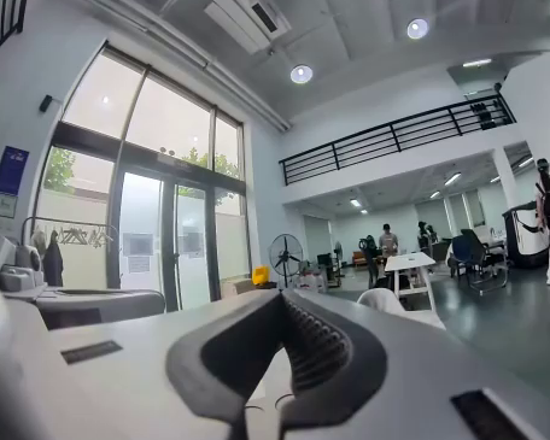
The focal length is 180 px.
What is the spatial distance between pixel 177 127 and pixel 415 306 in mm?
5052

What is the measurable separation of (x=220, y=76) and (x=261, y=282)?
13.990 feet

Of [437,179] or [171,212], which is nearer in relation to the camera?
[171,212]

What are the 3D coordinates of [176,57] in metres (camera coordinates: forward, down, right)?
(2.440, -3.011, -1.923)

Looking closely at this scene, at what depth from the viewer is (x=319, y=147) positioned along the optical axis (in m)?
4.308

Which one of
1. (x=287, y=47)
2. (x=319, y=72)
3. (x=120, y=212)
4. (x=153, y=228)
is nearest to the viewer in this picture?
(x=120, y=212)

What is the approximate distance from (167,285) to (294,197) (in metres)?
3.363

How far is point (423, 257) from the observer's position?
76.28 inches

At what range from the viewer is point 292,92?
475.0 centimetres

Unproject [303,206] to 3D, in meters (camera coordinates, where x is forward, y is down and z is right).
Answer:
(5.799, -0.424, 0.913)

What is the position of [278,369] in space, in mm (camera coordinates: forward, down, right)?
(554, 531, 4)

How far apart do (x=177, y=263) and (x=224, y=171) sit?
214.6cm

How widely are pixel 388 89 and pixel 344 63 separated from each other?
60.30 inches

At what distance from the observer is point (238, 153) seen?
14.031 ft

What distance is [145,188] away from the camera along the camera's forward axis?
7.583 feet

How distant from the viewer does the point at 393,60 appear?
3118 millimetres

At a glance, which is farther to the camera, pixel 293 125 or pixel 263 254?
pixel 293 125

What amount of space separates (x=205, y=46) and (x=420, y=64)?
525.6cm

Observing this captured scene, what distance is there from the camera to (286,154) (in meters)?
5.005

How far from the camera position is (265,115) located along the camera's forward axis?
4.456 m

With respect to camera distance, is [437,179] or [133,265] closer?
[133,265]

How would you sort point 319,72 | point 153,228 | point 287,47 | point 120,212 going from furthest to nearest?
point 319,72
point 287,47
point 153,228
point 120,212

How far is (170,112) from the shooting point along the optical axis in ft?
9.139
